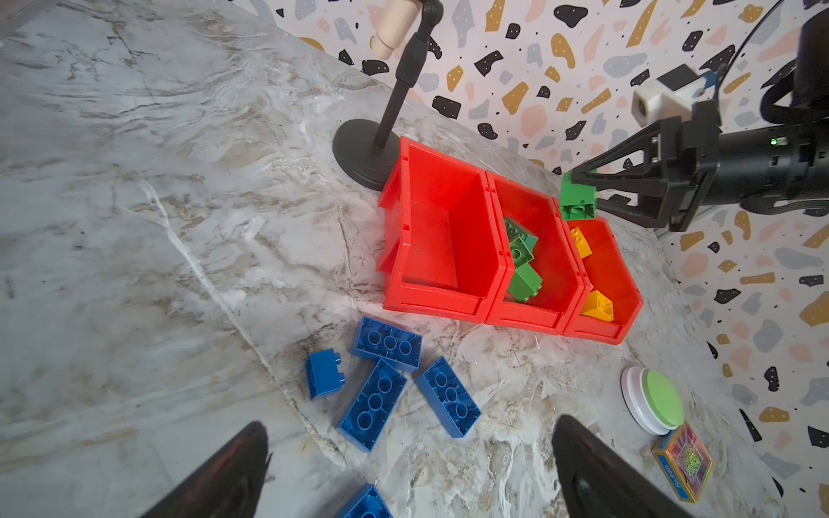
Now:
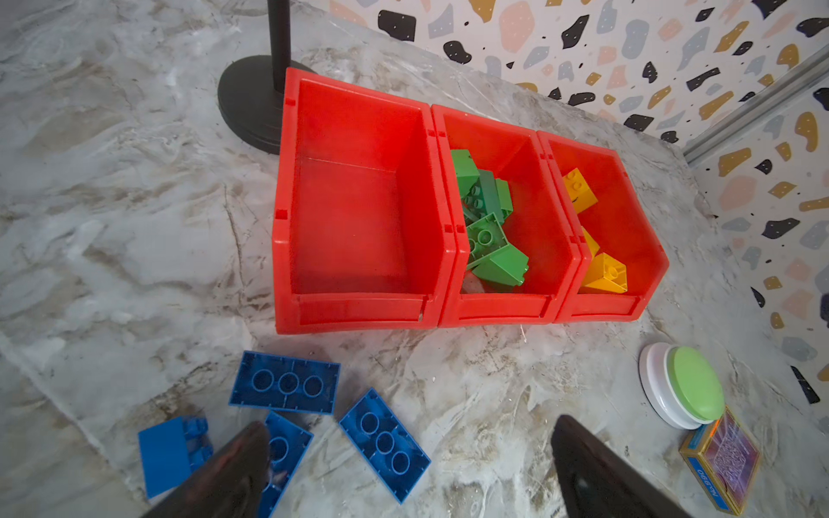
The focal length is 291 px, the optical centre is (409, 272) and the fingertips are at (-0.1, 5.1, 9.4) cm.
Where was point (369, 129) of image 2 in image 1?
[445, 181]
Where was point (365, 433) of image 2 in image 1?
[438, 385]
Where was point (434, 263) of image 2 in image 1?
[488, 275]
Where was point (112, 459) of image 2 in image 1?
[276, 376]
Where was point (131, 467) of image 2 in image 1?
[287, 384]
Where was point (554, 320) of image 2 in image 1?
[562, 332]
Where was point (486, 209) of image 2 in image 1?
[517, 245]
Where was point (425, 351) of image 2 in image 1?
[470, 342]
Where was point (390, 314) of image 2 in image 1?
[456, 307]
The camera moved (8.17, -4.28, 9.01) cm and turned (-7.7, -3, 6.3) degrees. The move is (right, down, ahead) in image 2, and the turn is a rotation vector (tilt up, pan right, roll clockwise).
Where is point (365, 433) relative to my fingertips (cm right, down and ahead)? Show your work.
In image 1: (438, 385)
Lens distortion: small
With the camera's turn undone = (438, 385) rotated by (7.7, 3, -6.3) degrees = (462, 338)
Disparity in x = 462 - 365 = 97 px
Pixels from centre = 462 - 409 = 53 px
Depth = (focal length · move right - pixels from centre · move ahead) / disparity = (291 · 8.17 - 53 · 9.01) / 97 = (2377.47 - 477.53) / 97 = 1899.94 / 97 = 19.6 cm
Right of the camera ≈ -2.9 cm
Down from the camera ≈ 10.1 cm
Offset = (right, down, depth) - fingertips = (-2.9, 10.1, 19.6) - (-0.1, 5.1, 9.4) = (-2.8, 5.0, 10.2) cm
Would closing now pinch that exact spot? no
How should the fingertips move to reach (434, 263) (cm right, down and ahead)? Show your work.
In image 1: (488, 275)
Lens distortion: small
With the camera's turn undone = (488, 275) rotated by (7.7, 3, -6.3) degrees = (503, 226)
Disparity in x = 503 - 434 = 69 px
Pixels from centre = 503 - 409 = 94 px
Depth = (focal length · move right - pixels from centre · move ahead) / disparity = (291 · 8.17 - 94 · 9.01) / 69 = (2377.47 - 846.94) / 69 = 1530.53 / 69 = 22.2 cm
Right of the camera = (x - centre x) · depth / focal length = (434 - 409) · 22.2 / 291 = 1.9 cm
Down from the camera = (y - centre y) · depth / focal length = (263 - 272) · 22.2 / 291 = -0.7 cm
Offset = (right, down, depth) - fingertips = (1.9, -0.7, 22.2) - (-0.1, 5.1, 9.4) = (2.0, -5.8, 12.8) cm
Would closing now pinch that exact spot? no
